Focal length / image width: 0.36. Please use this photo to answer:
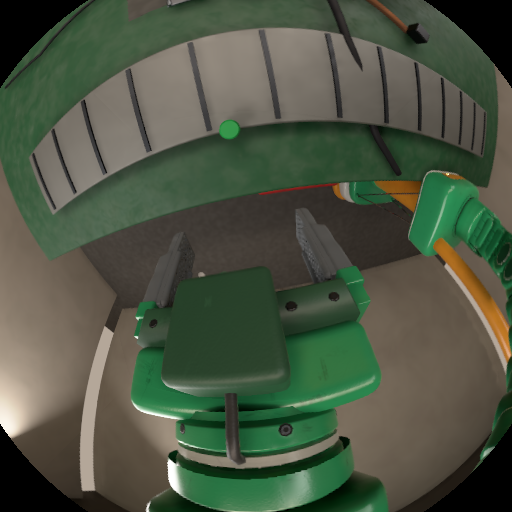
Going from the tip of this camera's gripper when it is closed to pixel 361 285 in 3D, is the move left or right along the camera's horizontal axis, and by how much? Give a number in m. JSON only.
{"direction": "right", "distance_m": 0.064}

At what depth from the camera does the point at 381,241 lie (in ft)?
5.043

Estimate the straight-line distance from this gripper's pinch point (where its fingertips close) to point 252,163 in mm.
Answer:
280

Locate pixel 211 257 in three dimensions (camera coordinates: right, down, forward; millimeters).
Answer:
(-364, 12, 1481)

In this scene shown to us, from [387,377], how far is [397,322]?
52.6cm

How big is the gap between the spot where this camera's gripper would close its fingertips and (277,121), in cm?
27.0

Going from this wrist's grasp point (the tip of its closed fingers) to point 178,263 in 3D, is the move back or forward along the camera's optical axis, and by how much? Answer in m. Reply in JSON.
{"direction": "back", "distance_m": 0.035}

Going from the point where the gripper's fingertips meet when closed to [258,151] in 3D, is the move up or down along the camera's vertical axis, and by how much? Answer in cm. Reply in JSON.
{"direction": "up", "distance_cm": 20.4}

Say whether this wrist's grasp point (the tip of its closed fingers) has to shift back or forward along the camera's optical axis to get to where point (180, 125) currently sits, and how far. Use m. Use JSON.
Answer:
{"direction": "forward", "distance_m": 0.110}

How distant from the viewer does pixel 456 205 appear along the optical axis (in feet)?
1.025

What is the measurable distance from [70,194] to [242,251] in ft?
4.088

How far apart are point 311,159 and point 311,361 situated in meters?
0.423

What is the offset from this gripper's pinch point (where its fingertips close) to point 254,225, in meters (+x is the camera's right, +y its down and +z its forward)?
(0.002, -0.201, 1.169)

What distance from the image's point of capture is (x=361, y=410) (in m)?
0.817

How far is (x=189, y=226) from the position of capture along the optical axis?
127.5cm

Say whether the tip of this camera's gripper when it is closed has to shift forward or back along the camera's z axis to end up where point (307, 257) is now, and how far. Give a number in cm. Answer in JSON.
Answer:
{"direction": "back", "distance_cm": 2.3}

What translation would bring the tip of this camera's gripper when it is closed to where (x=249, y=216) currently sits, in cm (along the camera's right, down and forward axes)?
(-3.3, -25.7, 111.8)

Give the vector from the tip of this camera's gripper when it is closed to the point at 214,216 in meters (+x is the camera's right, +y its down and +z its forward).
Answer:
(-0.277, -0.256, 1.090)

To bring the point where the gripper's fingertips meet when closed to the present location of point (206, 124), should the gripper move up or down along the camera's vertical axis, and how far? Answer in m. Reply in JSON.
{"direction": "up", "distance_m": 0.221}

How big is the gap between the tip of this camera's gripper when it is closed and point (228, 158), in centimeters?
28.0
